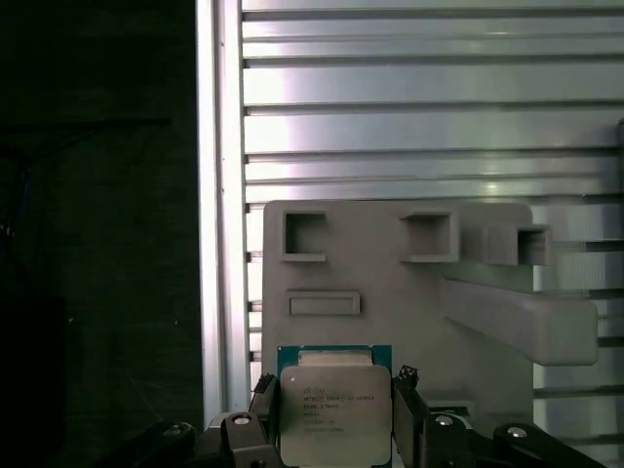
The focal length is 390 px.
Calculate the distance from the spot at (254,143) to the cpu at (336,414). Answer in millimeters. Roughly is fine. Don't use digits.
two hundred thirty-one millimetres

Please determine whether the grey fixture at (391,292) is closer to the camera than the cpu at (336,414). Answer yes or no.
no

Compare the depth of the spot at (529,127) and the spot at (220,448). Which is farther?
the spot at (529,127)

What's the camera's distance to the spot at (254,143) (millimeters)? Roughly is fine. Don't use digits.
three hundred seventeen millimetres

is the spot at (292,207) nearer to camera compared to the spot at (158,130)
Answer yes or no.
yes

Depth of the spot at (136,362) from the viewer (millimeters)? Roughly is fine. Don't use digits.
one thousand one hundred twenty-five millimetres

